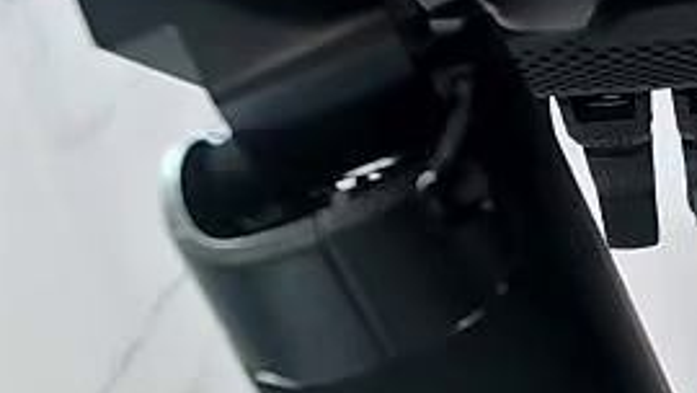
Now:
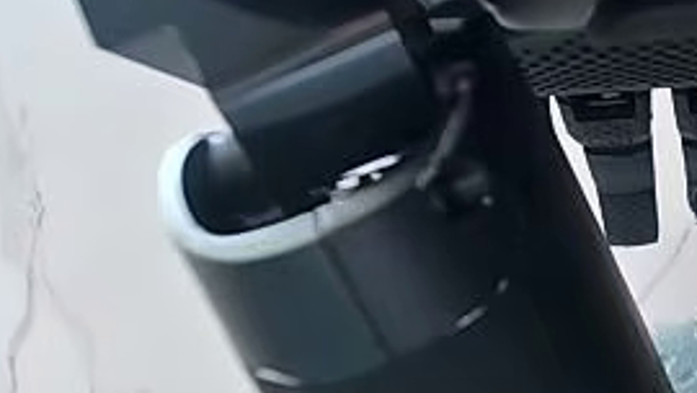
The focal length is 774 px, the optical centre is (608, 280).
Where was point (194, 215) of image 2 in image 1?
on the gripper
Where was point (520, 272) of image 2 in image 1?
on the gripper
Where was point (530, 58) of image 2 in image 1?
on the gripper
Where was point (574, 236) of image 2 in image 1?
on the gripper
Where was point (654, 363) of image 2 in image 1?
on the gripper
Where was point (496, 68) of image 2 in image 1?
on the gripper
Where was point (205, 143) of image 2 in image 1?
on the gripper
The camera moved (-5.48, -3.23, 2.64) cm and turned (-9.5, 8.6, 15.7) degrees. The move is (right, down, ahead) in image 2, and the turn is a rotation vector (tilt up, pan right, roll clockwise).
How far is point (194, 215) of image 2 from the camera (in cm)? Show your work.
Same point in image 1: it moves with the camera, so can't triangulate
Depth by eye ~ 5.8 cm
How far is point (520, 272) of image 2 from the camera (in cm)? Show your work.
Same point in image 1: it moves with the camera, so can't triangulate
Depth by eye ~ 6.0 cm
